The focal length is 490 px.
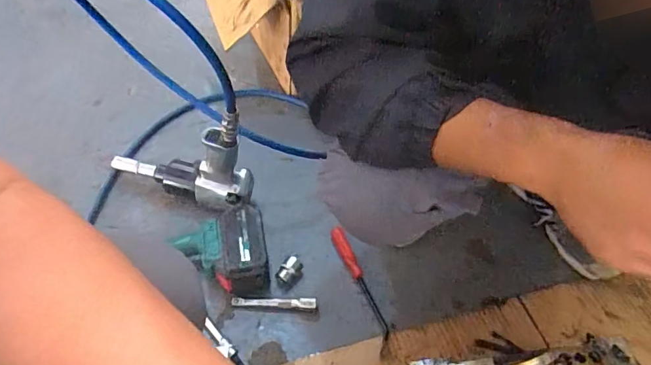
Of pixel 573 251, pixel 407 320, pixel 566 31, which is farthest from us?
pixel 573 251

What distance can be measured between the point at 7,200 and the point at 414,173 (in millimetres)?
318

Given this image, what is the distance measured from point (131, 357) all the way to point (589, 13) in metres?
0.44

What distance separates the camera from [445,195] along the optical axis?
0.47 metres

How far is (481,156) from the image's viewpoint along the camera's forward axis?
15.64 inches

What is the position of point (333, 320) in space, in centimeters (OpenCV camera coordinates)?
(1.2, 20.8, 73.1)

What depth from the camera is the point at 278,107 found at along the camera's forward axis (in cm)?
100.1

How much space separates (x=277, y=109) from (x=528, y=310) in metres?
0.59

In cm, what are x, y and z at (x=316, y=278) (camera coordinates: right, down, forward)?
(-1.4, 15.4, 77.4)

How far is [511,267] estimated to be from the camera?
806 mm

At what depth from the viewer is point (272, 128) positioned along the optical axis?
3.174 feet

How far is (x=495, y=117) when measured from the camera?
0.39 metres

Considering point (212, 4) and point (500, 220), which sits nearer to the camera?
point (500, 220)

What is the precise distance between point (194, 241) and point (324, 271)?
8.27 inches

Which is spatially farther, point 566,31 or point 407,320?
point 407,320

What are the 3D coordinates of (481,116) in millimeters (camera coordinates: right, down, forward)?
(125, -53, 391)

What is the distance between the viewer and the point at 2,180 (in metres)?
0.27

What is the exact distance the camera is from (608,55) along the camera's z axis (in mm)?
466

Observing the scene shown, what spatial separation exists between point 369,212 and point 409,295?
0.31 meters

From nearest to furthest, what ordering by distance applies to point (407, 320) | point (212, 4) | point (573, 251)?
point (407, 320), point (573, 251), point (212, 4)

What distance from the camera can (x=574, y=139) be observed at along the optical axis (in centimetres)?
36.7

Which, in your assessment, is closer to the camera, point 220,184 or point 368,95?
point 368,95
